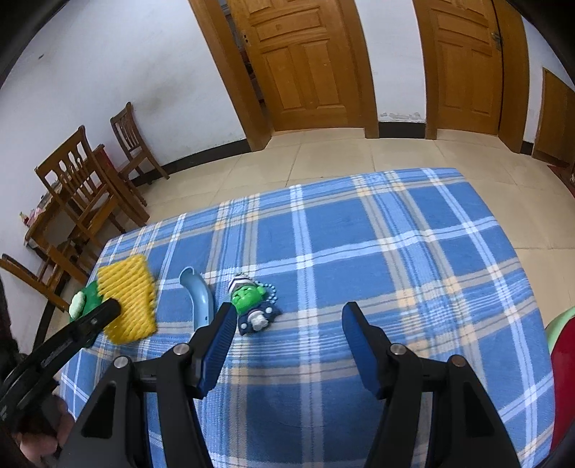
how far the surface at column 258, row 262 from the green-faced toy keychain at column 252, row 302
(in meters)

About 0.046m.

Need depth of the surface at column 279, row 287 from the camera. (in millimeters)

Looks like 163mm.

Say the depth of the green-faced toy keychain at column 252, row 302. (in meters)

Approximately 0.144m.

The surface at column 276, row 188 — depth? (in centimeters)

125.8cm, roughly.

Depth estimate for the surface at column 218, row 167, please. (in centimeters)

The depth is 164.2cm.

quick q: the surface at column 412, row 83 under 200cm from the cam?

yes

